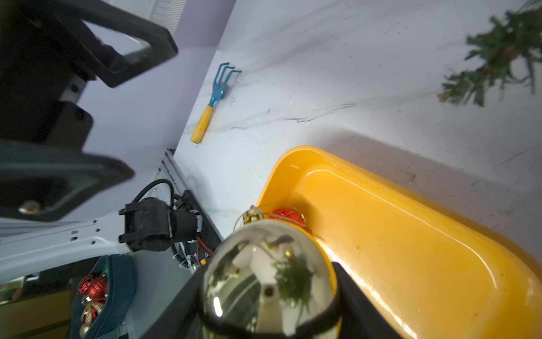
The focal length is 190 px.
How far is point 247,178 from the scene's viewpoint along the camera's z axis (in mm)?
381

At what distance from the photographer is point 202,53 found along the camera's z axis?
22.49 inches

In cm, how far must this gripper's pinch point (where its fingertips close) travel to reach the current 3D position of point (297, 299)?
3.7

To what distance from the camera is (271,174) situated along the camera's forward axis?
10.16 inches

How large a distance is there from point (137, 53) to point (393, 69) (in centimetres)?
28.2

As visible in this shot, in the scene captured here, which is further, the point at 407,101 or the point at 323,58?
the point at 323,58

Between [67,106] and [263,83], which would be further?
[263,83]

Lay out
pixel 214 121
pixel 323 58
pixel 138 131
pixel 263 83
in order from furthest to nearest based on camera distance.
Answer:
pixel 138 131, pixel 214 121, pixel 263 83, pixel 323 58

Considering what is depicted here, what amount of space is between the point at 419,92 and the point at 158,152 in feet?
2.282

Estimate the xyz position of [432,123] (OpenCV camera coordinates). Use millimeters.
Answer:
(185, -45, 213)

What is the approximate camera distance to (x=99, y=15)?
0.101 metres

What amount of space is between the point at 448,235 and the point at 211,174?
42.4cm

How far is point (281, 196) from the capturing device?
11.28 inches

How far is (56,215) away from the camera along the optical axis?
10.4 centimetres

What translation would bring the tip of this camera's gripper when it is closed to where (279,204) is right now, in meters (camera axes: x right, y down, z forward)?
(0.017, 0.004, 0.193)

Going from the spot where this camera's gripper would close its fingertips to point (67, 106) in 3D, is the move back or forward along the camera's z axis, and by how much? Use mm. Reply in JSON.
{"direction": "forward", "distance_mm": 29}

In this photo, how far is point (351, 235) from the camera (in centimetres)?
24.2

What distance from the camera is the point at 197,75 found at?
1.945 feet

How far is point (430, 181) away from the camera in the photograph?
0.205 meters

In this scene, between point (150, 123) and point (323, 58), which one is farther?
point (150, 123)

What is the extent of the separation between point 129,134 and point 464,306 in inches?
29.09

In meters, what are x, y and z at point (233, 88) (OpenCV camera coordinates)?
(-0.086, -0.177, 0.467)

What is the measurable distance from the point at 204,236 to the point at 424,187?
0.402 meters

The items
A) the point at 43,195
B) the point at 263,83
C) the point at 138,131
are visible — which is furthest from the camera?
the point at 138,131

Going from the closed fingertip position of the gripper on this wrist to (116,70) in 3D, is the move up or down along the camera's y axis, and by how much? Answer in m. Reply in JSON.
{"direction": "up", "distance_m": 0.115}

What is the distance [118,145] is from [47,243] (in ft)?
1.102

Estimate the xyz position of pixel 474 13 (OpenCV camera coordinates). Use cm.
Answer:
(22.5, -15.5, 20.6)
